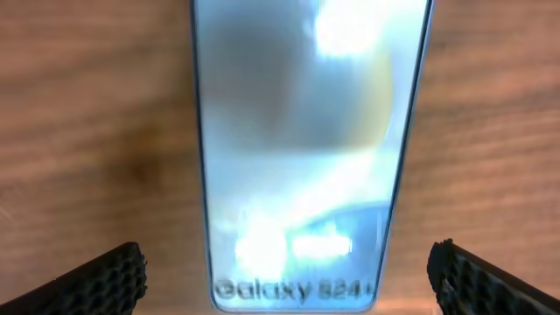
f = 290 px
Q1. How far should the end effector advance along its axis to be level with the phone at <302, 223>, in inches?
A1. approximately 0.6 in

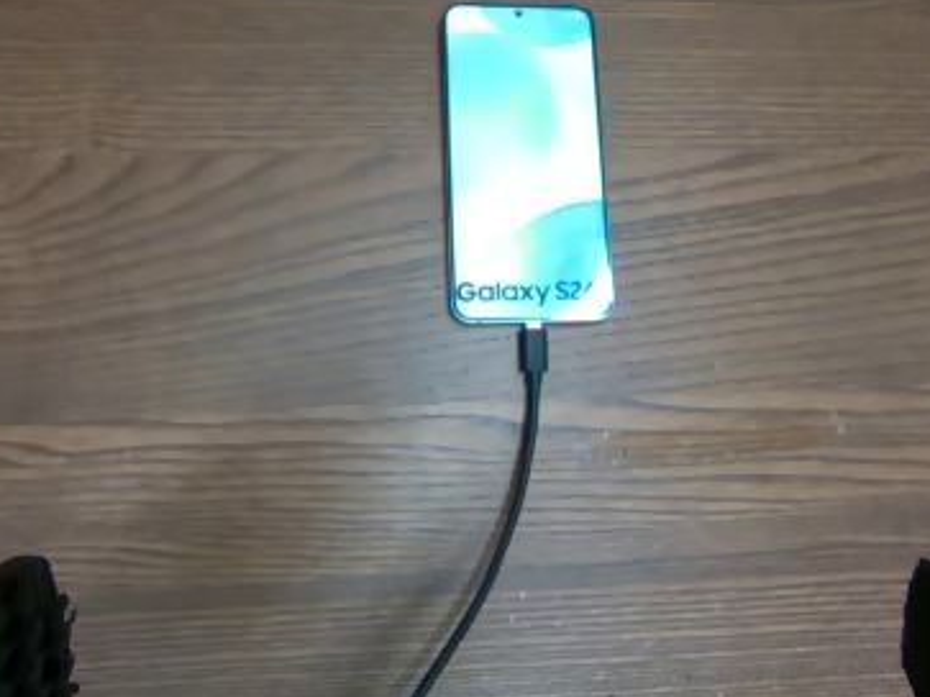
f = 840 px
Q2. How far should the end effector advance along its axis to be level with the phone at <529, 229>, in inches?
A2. approximately 11.6 in

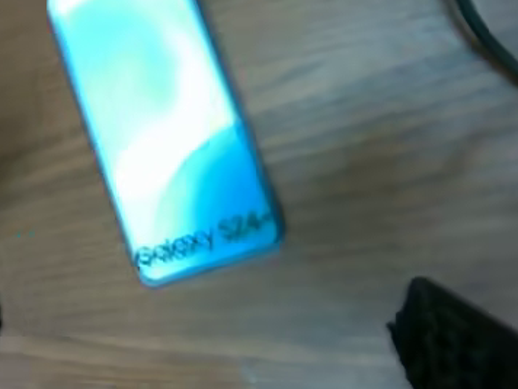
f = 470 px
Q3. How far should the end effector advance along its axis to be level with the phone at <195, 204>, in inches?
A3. approximately 4.3 in

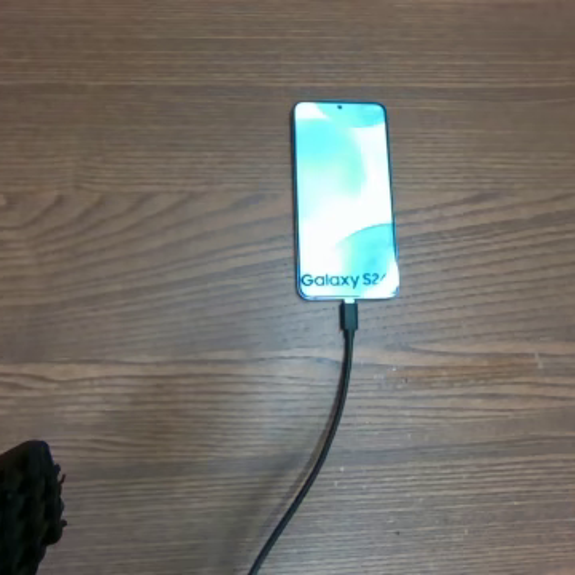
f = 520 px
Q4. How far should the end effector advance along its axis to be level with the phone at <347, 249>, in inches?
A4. approximately 11.4 in

